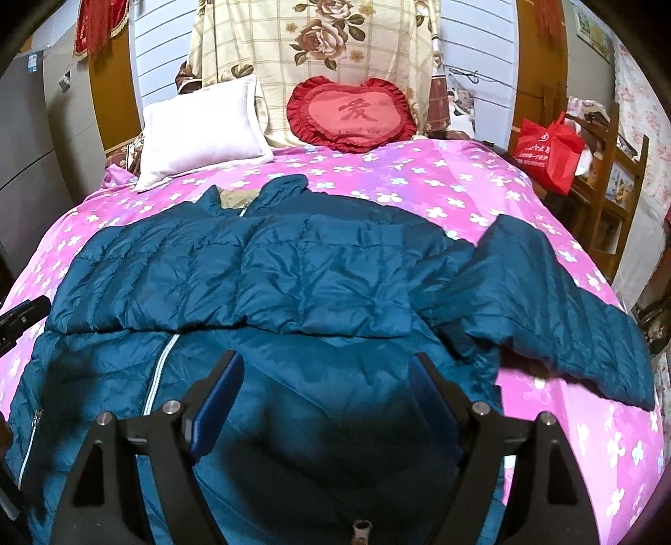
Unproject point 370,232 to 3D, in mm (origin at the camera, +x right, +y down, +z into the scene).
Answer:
(49, -57, 261)

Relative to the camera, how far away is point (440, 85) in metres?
0.60

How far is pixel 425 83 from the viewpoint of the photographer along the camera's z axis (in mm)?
608

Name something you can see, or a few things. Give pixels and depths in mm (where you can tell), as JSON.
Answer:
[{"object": "bedspread", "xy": [583, 434]}, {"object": "red bag", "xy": [550, 151]}, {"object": "jacket", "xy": [293, 273], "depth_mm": 236}, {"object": "zipper", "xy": [158, 369], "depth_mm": 181}]

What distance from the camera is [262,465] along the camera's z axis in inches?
5.03

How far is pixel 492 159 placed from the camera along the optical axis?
1.970 ft

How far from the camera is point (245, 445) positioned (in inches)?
5.39

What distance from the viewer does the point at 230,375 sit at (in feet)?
0.32

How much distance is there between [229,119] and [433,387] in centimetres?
81.7

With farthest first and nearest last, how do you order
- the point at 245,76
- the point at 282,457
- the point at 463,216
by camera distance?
the point at 245,76
the point at 463,216
the point at 282,457

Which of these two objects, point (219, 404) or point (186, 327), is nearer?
point (219, 404)

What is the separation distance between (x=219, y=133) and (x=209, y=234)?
0.53m

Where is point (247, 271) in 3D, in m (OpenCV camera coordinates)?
(-0.073, -0.014, 0.237)

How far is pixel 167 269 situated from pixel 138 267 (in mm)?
50

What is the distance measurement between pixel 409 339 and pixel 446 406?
12.1 cm

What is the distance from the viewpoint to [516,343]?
142mm

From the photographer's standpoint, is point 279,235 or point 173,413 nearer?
point 173,413

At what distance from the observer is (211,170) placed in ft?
1.98
